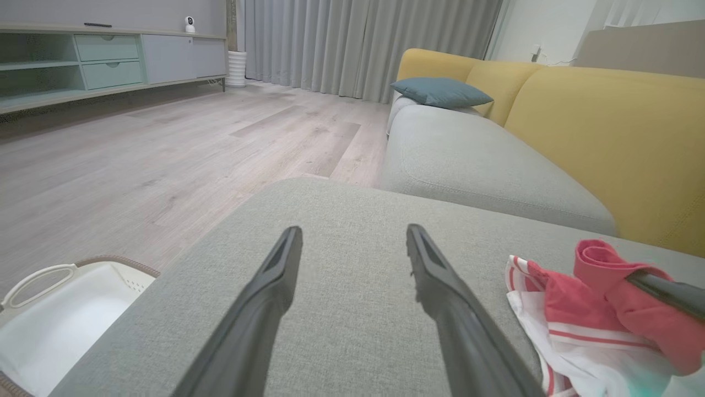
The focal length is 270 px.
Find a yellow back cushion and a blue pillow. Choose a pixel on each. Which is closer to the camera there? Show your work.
Yellow back cushion: pixel (613, 122), depth ≈ 75.6 cm
Blue pillow: pixel (434, 91), depth ≈ 159.2 cm
Depths: 75.6 < 159.2
Closer: yellow back cushion
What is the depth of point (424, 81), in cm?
174.1
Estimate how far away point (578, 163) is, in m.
0.859
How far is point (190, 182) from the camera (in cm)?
112.1
